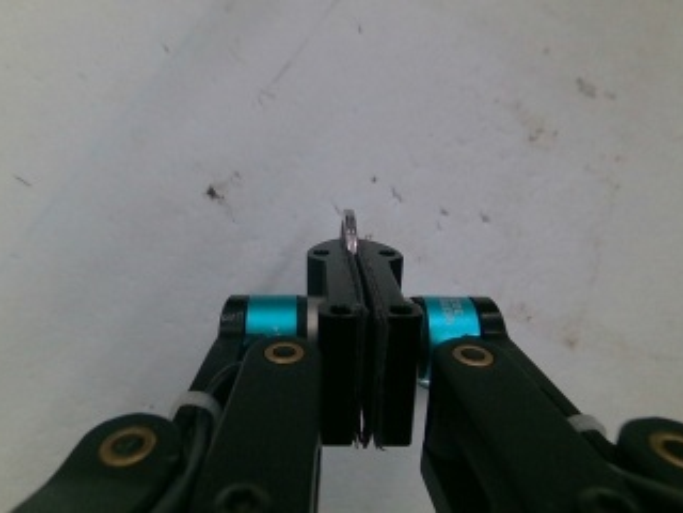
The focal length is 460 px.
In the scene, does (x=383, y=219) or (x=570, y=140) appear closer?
(x=383, y=219)

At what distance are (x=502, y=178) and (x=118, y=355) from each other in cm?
13.6

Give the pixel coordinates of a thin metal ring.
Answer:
[351, 229]

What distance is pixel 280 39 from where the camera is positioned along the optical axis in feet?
0.546

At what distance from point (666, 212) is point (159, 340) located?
177 mm

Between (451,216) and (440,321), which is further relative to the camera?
(451,216)

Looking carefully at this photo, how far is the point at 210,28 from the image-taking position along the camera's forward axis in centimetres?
16.3

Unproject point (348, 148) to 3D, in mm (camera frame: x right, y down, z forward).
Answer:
(2, -36, 157)

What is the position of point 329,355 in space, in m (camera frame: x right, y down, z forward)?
(-0.002, 0.017, 0.080)

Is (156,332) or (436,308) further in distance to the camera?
(156,332)

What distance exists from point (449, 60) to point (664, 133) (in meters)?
0.087

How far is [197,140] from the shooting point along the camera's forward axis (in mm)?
148

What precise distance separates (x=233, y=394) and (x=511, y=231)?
0.123 m

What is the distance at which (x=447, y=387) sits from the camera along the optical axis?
6.9 centimetres

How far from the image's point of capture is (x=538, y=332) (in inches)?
5.88

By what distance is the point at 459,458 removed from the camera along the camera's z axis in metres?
0.071

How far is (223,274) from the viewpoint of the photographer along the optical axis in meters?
0.136

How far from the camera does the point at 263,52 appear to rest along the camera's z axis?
0.163 meters
